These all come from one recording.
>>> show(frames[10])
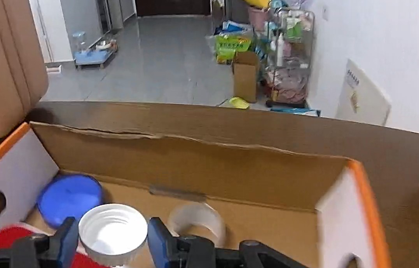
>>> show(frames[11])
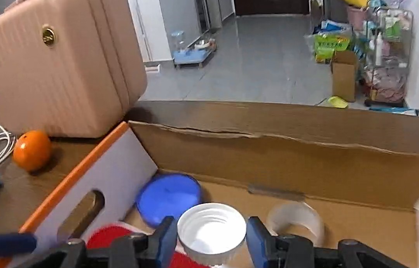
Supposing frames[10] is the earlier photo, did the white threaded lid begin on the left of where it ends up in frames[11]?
yes

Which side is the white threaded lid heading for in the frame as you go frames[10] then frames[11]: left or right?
right

